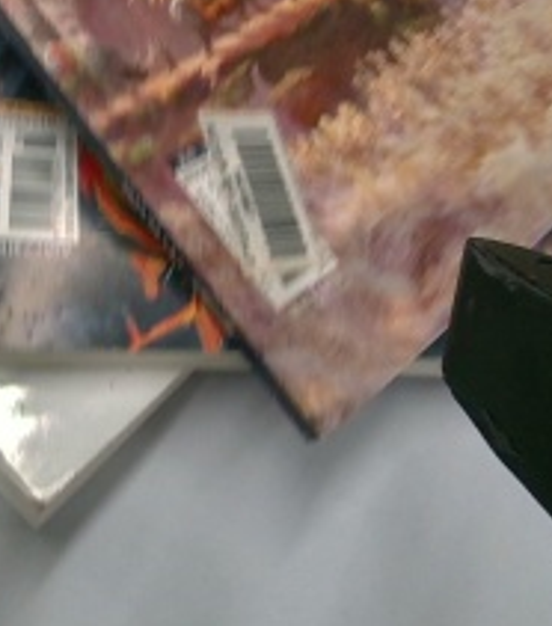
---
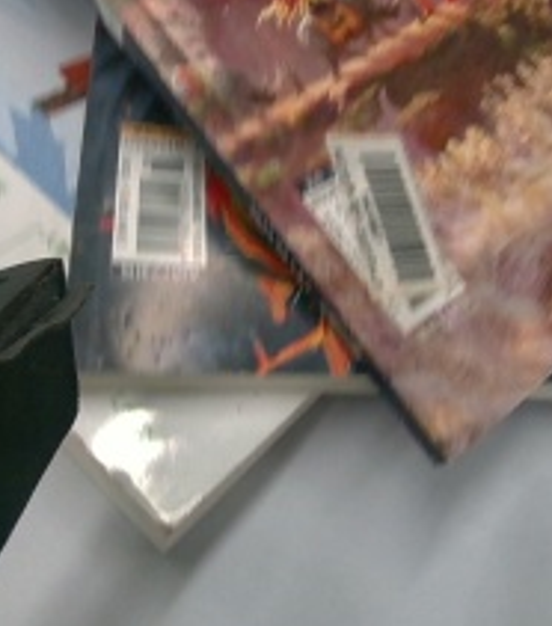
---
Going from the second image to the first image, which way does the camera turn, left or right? Right
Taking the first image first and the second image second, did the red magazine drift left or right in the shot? Right
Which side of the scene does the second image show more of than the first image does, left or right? Left
